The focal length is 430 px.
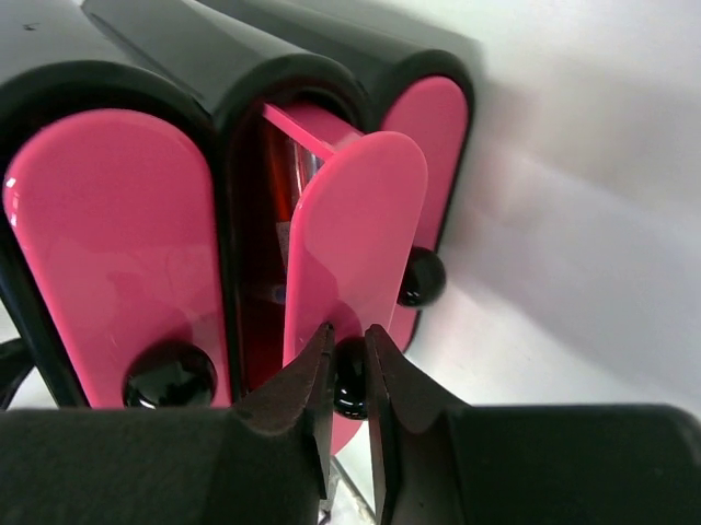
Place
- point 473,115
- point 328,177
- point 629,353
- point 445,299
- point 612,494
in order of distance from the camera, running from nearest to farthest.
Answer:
point 612,494, point 328,177, point 629,353, point 473,115, point 445,299

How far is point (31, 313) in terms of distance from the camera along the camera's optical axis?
12.1 cm

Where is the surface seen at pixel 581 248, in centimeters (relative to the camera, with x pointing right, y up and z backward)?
(9.0, 0.8, -17.3)

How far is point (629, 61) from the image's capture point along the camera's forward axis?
14.1cm

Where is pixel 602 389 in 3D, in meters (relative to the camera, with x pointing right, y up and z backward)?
(0.105, -0.052, -0.183)

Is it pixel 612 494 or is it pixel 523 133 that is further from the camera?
pixel 523 133

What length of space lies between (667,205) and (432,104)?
91 mm

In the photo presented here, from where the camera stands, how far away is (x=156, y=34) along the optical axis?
0.539ft

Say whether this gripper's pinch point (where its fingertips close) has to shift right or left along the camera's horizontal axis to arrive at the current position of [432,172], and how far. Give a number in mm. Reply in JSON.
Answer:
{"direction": "right", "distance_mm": 36}

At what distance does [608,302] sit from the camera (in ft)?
0.56

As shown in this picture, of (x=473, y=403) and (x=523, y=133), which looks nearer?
(x=523, y=133)

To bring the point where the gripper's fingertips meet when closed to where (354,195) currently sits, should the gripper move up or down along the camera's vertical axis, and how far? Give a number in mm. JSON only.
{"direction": "up", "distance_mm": 42}

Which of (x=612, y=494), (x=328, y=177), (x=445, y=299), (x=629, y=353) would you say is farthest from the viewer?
(x=445, y=299)

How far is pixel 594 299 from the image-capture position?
0.572 feet

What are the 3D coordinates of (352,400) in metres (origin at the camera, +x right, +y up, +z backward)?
(-0.002, -0.044, -0.142)

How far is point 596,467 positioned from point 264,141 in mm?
131

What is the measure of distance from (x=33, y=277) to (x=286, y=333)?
72mm

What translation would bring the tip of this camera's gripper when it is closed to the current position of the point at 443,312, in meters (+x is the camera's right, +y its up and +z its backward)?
(0.052, -0.004, -0.102)

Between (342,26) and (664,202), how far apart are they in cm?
14.4

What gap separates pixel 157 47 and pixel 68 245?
8.6cm

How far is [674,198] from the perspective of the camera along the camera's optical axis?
0.465 feet

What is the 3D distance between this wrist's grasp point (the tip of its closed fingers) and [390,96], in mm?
85

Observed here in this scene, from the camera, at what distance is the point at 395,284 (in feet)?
0.51

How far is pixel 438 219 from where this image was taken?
0.22 m

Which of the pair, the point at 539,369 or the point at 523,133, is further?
the point at 539,369

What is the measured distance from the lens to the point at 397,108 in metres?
0.16
